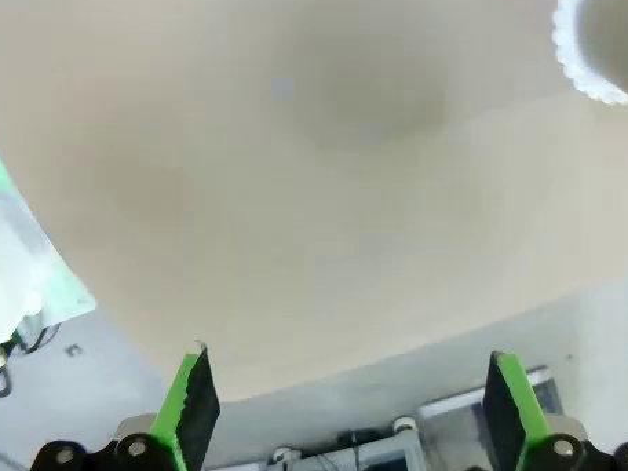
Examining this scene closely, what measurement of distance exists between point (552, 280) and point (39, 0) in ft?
1.330

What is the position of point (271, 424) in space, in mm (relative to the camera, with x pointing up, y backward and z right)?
(-687, -1719, -157)

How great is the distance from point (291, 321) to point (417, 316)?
3.78 inches

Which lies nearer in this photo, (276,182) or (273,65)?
(273,65)

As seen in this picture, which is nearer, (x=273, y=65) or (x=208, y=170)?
(x=273, y=65)

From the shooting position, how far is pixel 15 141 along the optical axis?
286mm

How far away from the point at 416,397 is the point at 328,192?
1497 mm

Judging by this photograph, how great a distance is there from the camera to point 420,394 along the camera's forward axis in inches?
64.56

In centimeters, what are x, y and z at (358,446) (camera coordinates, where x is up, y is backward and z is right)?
(-78.3, -172.9, 15.9)

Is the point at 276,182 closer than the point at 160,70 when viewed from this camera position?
No

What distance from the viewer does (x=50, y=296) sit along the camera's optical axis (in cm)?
51.4

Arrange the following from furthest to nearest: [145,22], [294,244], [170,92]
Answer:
[294,244] → [170,92] → [145,22]

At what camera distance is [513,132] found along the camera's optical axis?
29.1cm

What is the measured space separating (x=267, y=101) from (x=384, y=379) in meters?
1.444

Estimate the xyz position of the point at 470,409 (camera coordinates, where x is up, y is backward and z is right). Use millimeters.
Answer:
(-647, -1704, 572)

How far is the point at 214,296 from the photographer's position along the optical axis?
0.355 metres

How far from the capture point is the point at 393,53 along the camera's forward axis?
266mm

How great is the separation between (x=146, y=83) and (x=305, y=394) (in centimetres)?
149.4

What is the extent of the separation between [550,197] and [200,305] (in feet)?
0.858

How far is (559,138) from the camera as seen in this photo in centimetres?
29.3

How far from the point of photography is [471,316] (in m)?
0.371

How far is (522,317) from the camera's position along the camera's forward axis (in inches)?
57.12

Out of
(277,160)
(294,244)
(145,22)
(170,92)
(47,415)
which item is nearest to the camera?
(145,22)
